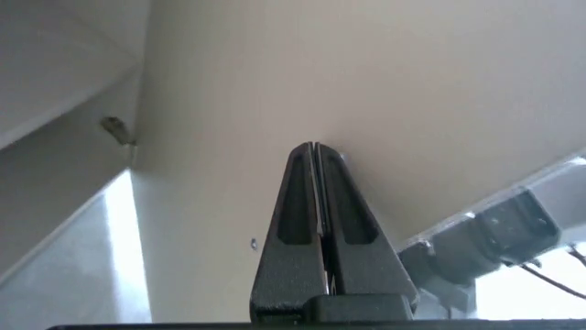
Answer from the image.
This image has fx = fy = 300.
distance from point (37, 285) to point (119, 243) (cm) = 16
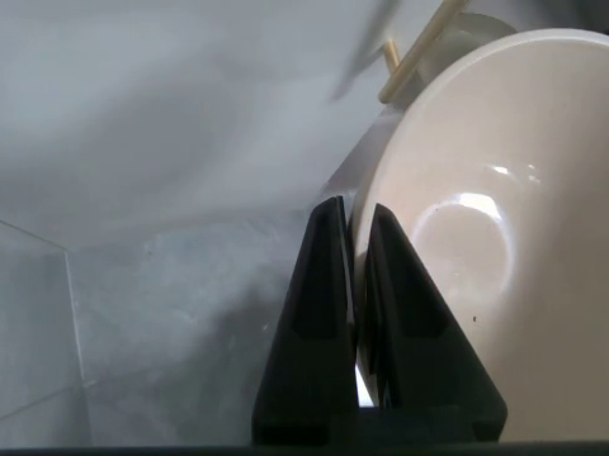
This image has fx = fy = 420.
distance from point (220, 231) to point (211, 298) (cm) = 13
